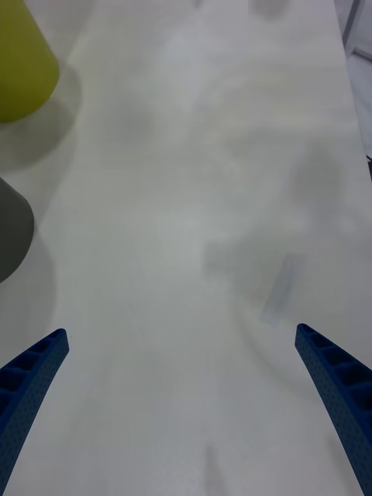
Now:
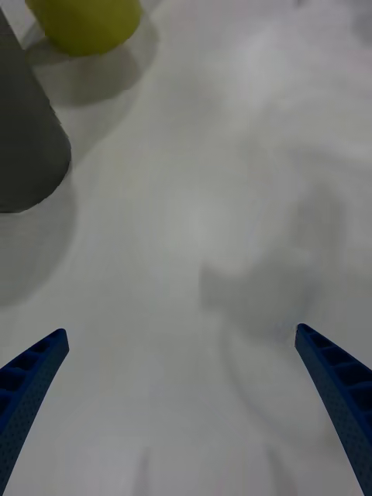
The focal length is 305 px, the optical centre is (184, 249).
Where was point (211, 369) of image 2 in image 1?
[216, 369]
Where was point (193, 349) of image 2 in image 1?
[195, 356]
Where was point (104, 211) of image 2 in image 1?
[77, 254]
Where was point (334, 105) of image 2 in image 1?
[257, 85]
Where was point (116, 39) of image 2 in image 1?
[43, 94]
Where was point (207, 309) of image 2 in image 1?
[196, 314]
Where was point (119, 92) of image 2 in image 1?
[60, 141]
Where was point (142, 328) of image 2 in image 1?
[142, 352]
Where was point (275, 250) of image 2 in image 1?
[243, 238]
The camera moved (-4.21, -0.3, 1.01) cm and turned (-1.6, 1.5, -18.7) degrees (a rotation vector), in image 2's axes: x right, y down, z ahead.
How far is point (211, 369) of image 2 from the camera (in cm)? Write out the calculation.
Match in image 1: (216, 369)
Lens distortion: small
Corrected for the turn = (216, 369) rotated by (1.6, -1.5, 18.7) degrees = (169, 362)
Shift in x = 169 - 211 = -42 px
Pixels from centre = 169 - 184 = -15 px
Depth = (focal length * move right - pixels from centre * move ahead) / shift = (305 * (-4.21) - (-15) * 1.01) / (-42) = (-1284.05 - (-15.15)) / (-42) = -1268.9 / (-42) = 30.2 cm
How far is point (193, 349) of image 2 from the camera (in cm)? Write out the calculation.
Match in image 1: (195, 356)
Lens distortion: small
Corrected for the turn = (195, 356) rotated by (1.6, -1.5, 18.7) degrees = (154, 343)
Shift in x = 154 - 193 = -39 px
Pixels from centre = 154 - 184 = -30 px
Depth = (focal length * move right - pixels from centre * move ahead) / shift = (305 * (-4.21) - (-30) * 1.01) / (-39) = (-1284.05 - (-30.3)) / (-39) = -1253.75 / (-39) = 32.1 cm
